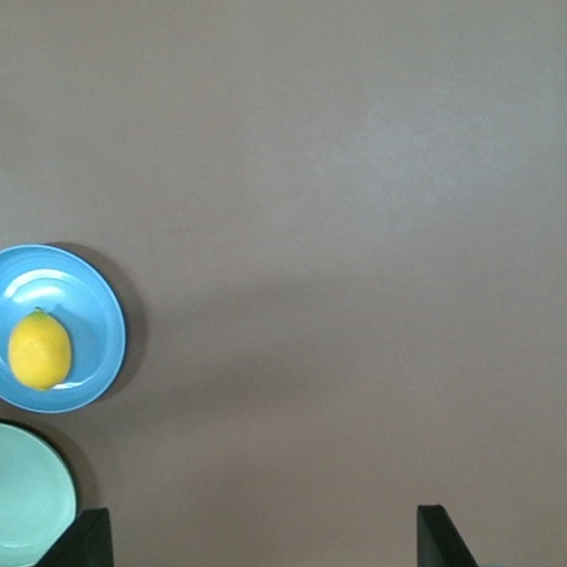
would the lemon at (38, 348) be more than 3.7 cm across Yes.
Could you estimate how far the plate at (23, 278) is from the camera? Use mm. About 588 mm from the camera.
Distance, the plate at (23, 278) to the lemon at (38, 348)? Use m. My estimate is 0.097 m.
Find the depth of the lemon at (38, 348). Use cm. 54.4 cm from the camera.
